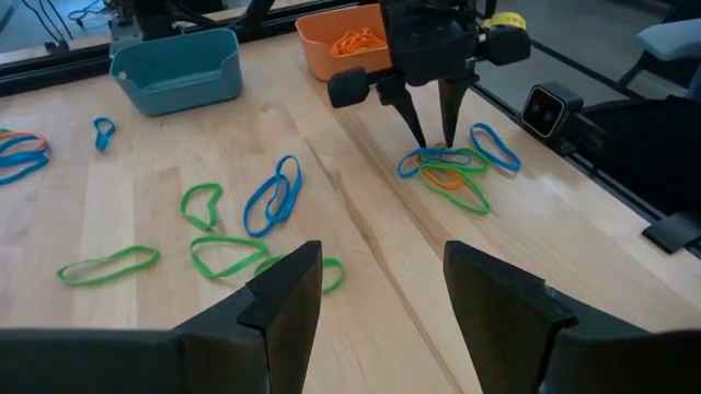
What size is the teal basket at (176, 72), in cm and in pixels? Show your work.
Physical span ≈ 14.2 cm
Edge pixels: (120, 85), (239, 59)
Apparent span = √((239 - 120)² + (85 - 59)²) = 122 px
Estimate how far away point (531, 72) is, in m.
2.099
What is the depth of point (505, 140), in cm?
39.2
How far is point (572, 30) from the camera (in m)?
2.476
